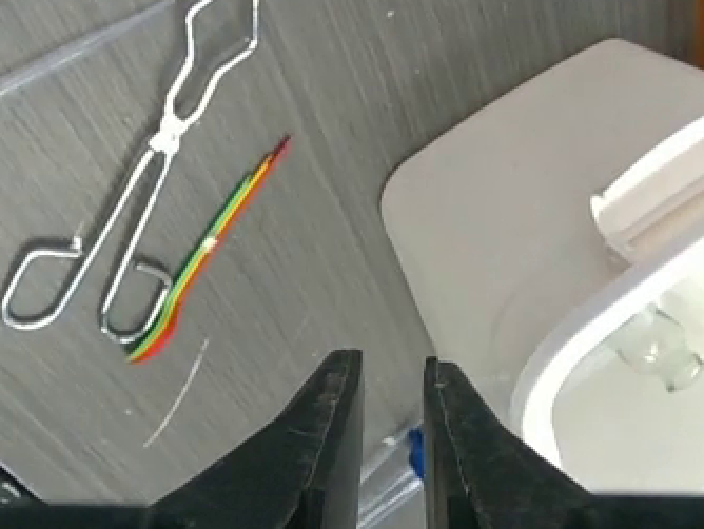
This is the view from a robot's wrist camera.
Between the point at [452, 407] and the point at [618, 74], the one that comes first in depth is the point at [452, 407].
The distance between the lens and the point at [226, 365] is 482 millimeters.
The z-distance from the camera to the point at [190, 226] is 421 millimeters.
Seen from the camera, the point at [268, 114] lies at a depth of 407 millimeters.
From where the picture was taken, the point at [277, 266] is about 459 millimeters away.
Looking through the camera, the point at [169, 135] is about 378 millimeters away.
